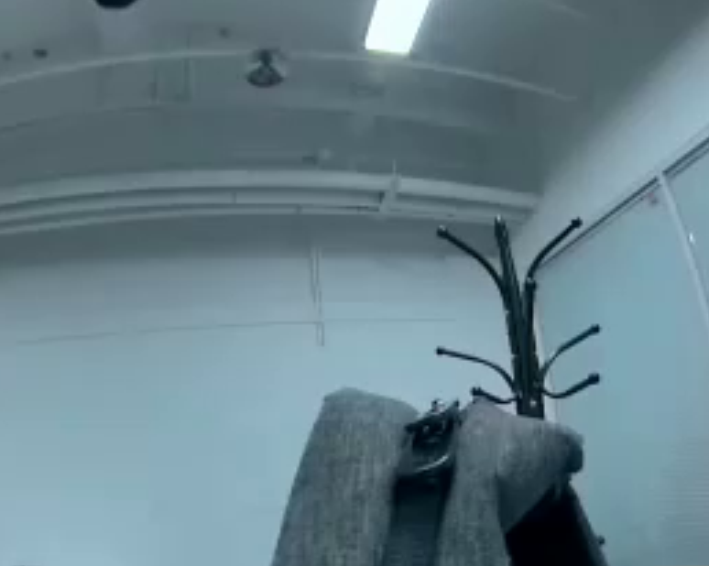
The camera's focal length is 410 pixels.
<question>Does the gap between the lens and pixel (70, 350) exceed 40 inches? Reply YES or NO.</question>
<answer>YES</answer>
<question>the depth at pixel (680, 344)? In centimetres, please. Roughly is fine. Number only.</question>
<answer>152</answer>
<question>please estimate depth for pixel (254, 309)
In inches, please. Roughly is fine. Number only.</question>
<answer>95</answer>
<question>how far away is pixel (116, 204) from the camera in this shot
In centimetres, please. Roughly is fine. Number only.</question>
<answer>208</answer>
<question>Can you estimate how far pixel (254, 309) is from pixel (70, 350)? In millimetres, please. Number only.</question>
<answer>1078</answer>
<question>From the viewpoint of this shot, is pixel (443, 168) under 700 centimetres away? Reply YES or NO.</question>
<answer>YES</answer>
